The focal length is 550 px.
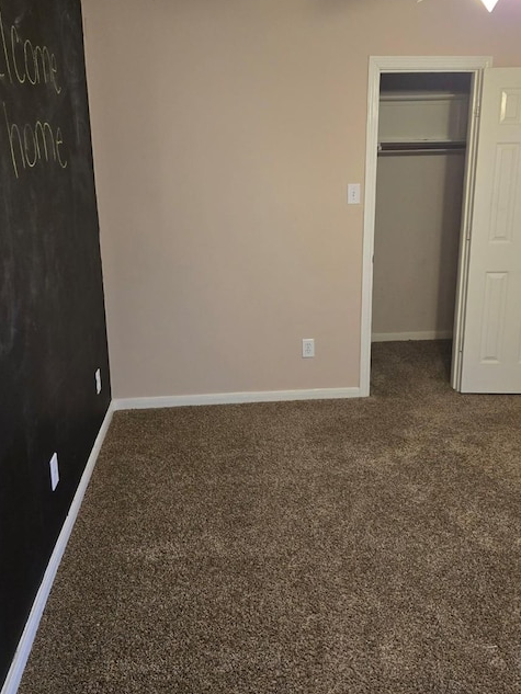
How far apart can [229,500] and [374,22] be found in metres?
2.75

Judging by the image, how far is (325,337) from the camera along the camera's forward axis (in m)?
3.59

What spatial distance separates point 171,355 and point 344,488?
147cm

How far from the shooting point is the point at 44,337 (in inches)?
83.8

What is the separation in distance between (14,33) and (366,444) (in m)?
2.47

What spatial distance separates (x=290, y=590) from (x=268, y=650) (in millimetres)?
270

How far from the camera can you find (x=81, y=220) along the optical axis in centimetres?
285

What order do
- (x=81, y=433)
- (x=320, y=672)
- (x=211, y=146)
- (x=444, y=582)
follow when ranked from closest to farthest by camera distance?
(x=320, y=672) → (x=444, y=582) → (x=81, y=433) → (x=211, y=146)

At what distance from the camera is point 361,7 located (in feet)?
9.98

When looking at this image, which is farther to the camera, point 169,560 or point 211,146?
point 211,146

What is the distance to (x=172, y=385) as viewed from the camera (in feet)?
11.9

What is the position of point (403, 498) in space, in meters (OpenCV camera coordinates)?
(0.66, 0.69, 2.55)

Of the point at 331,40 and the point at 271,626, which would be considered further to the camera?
the point at 331,40

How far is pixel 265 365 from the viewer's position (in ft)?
11.9

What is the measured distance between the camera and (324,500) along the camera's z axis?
2554 millimetres

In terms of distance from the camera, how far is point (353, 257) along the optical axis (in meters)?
3.44

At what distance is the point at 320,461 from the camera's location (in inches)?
114

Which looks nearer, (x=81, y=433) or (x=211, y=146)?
(x=81, y=433)

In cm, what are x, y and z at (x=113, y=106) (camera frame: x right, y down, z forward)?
(-84, -138, 312)

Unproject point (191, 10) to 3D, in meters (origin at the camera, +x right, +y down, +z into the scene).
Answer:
(-0.39, -1.88, 3.00)

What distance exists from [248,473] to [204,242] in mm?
1418

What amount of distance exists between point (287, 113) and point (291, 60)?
0.95 feet

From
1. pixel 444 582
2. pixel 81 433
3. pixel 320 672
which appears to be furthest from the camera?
pixel 81 433
